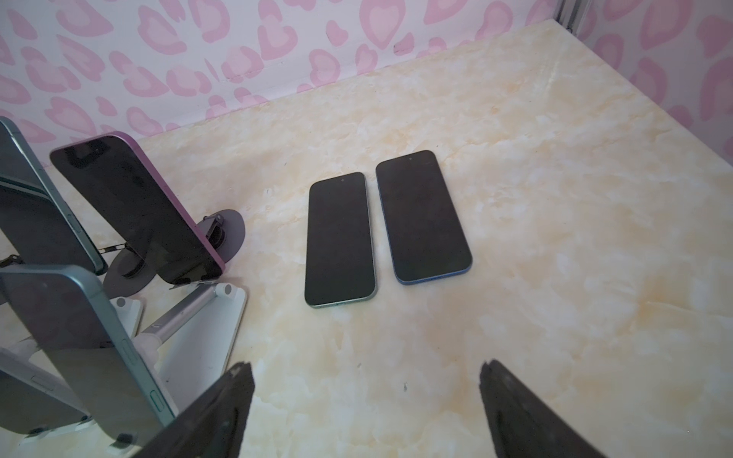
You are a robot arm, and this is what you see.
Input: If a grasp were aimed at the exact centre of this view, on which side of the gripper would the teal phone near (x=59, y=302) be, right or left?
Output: left
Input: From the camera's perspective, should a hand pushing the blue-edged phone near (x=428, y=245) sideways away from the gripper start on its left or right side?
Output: left
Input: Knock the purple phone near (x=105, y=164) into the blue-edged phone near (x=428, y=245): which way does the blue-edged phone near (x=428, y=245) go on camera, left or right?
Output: right
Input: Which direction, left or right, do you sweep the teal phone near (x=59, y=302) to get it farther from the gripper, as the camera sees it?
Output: left
